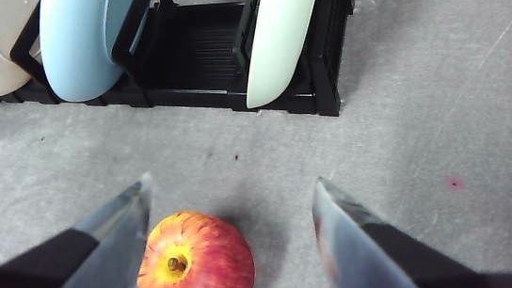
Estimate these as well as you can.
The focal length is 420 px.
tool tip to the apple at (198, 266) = 13.4 cm.
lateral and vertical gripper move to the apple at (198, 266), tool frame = Left: 2.0 cm, down: 10.4 cm.
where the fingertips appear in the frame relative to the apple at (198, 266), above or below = Above.
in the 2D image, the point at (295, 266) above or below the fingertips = Below.
